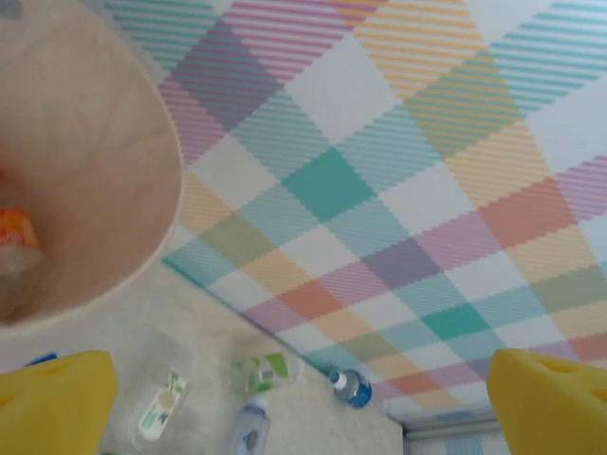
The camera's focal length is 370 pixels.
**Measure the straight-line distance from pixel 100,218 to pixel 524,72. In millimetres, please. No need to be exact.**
Approximately 418 mm.

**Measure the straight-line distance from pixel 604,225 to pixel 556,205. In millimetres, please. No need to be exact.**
Approximately 71 mm.

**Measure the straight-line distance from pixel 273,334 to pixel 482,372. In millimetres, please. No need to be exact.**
Approximately 419 mm.

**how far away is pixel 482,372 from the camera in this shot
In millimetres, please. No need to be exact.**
Approximately 730 mm.

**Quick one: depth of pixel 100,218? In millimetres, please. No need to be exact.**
Approximately 339 mm.

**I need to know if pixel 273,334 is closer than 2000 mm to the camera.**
Yes.

